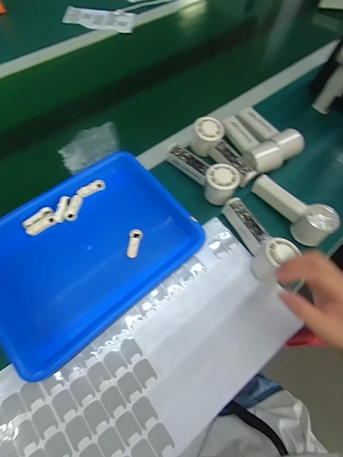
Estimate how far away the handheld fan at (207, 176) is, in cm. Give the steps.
Edge pixels: (168, 151), (234, 192)
True size: about 15.1 cm
Size in pixels = sqrt((234 - 168)^2 + (192 - 151)^2) = 78 px
Focal length: about 230 px
Depth = focal length * true size / size in pixels = 230 * 15.1 / 78 = 44.5 cm
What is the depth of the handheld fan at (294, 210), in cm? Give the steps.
Edge pixels: (252, 186), (338, 228)
True size: about 17.7 cm
Size in pixels = sqrt((338 - 252)^2 + (228 - 186)^2) = 96 px
Depth = focal length * true size / size in pixels = 230 * 17.7 / 96 = 42.4 cm
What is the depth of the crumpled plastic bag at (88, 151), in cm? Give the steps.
Edge pixels: (62, 161), (117, 131)
True size: about 12.1 cm
Size in pixels = sqrt((117 - 62)^2 + (161 - 131)^2) = 63 px
Depth = focal length * true size / size in pixels = 230 * 12.1 / 63 = 44.2 cm
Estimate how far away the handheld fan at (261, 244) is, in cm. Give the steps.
Edge pixels: (225, 203), (291, 259)
True size: about 14.8 cm
Size in pixels = sqrt((291 - 225)^2 + (259 - 203)^2) = 87 px
Depth = focal length * true size / size in pixels = 230 * 14.8 / 87 = 39.1 cm
